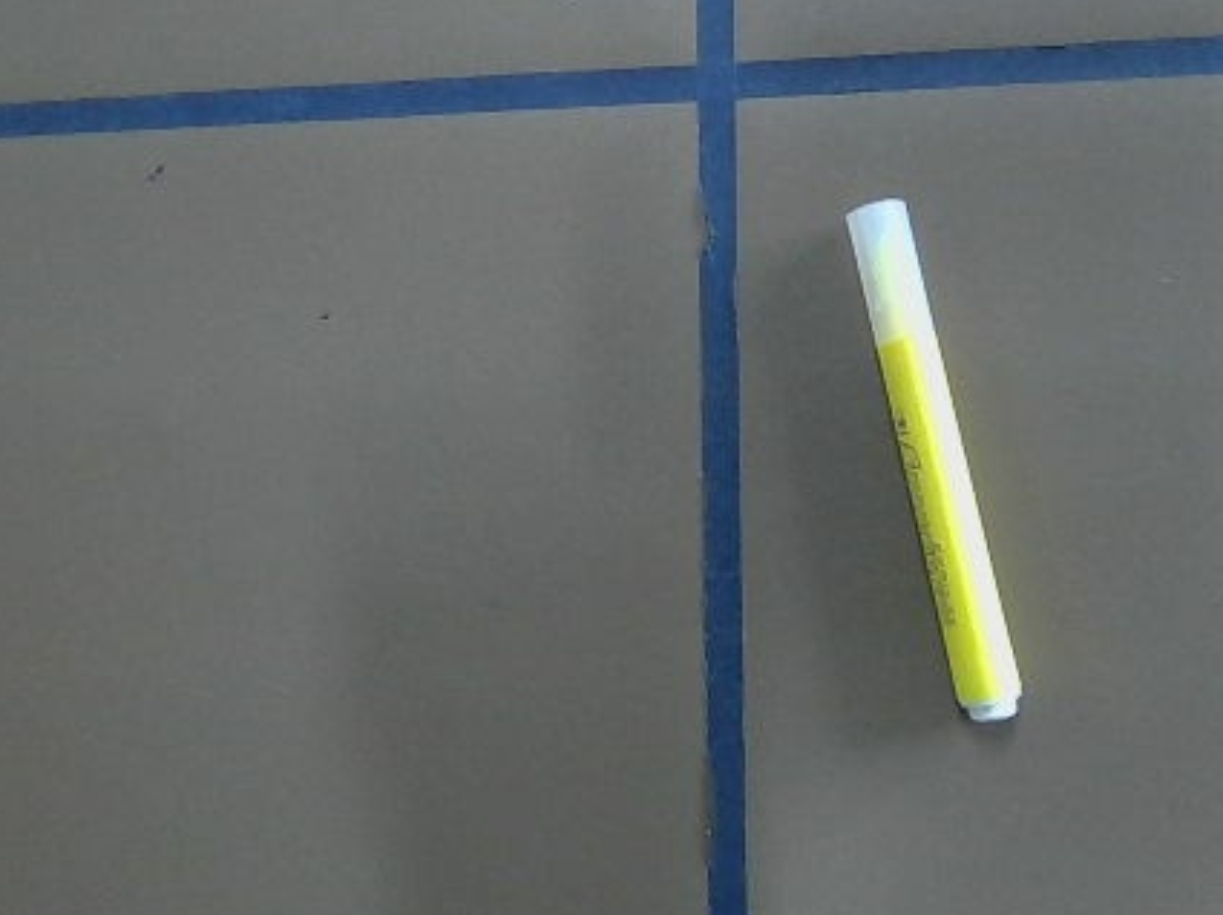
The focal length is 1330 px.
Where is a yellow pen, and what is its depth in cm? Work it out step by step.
Location: (959, 571)
Opposite edges: (871, 206), (996, 720)
Size in pixels = √((996 - 871)² + (720 - 206)²) = 529 px
Actual size ≈ 13.3 cm
Distance from the camera = focal length × actual size / size in pixels = 1330 × 13.3 / 529 = 33.4 cm
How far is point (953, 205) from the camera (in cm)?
35.1
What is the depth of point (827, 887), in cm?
34.1
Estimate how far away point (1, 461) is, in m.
0.376
